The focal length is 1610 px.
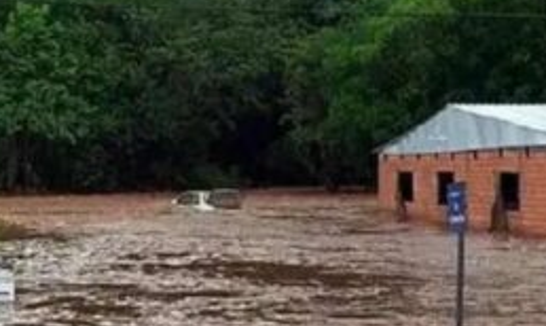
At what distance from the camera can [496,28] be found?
173ft

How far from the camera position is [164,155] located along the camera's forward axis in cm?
5924

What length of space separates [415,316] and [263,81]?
41049mm

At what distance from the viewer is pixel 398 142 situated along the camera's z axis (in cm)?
4474

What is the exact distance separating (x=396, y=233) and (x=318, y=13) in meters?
27.0

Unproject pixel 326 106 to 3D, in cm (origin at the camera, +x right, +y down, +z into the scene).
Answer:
(187, -194, 5567)

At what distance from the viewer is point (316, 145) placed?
57.5 m

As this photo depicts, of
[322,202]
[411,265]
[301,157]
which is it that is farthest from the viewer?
[301,157]

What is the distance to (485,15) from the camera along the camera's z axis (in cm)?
5250

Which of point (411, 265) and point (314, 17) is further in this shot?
point (314, 17)

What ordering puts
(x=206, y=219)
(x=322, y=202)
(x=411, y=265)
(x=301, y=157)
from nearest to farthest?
(x=411, y=265)
(x=206, y=219)
(x=322, y=202)
(x=301, y=157)

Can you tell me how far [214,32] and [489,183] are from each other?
23.8 m

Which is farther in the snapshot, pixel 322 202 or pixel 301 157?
pixel 301 157

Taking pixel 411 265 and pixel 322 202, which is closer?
pixel 411 265

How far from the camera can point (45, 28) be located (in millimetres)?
57798

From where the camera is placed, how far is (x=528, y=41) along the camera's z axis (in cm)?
5278

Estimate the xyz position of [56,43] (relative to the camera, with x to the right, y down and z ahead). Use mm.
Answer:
(-7699, -4238, 57759)

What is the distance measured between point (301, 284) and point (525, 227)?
12.8 meters

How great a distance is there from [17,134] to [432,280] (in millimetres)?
34439

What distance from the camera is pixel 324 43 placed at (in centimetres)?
5624

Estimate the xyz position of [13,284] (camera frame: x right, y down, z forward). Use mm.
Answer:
(-3482, 1638, 21718)

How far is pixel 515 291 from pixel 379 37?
31444mm

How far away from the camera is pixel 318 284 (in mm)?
22737
